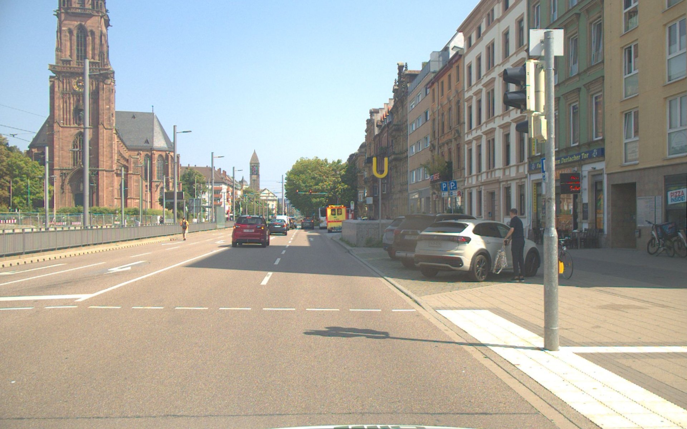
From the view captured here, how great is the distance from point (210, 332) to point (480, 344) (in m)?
3.37

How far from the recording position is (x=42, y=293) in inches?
438

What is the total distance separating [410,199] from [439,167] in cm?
2131

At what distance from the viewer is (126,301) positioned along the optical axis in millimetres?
9958

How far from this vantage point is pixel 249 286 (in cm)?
1256

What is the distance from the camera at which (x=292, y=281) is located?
1355 cm

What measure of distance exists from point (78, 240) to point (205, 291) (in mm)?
18479

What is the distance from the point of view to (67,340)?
6.71 metres

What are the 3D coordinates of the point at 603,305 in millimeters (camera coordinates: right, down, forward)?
(4571, 1614, 10398)

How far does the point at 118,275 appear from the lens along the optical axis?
14.8m

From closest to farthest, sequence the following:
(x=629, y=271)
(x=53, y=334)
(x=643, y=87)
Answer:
(x=53, y=334) → (x=629, y=271) → (x=643, y=87)

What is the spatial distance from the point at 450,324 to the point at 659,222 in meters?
16.8

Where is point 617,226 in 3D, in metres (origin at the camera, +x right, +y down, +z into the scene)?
(12.19, 0.67, 26.25)

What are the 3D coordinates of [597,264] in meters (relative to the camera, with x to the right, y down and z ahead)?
(8.05, 1.65, 18.71)

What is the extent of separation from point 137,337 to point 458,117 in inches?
1881

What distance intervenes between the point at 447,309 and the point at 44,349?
5.95m

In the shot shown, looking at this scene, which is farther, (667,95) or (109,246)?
(109,246)

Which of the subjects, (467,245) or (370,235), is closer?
(467,245)

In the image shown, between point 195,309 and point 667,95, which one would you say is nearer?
point 195,309

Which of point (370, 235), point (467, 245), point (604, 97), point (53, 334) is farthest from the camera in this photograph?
point (370, 235)

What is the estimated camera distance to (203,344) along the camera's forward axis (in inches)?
265

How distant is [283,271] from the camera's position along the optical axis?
52.7 feet

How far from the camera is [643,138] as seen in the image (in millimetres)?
23617
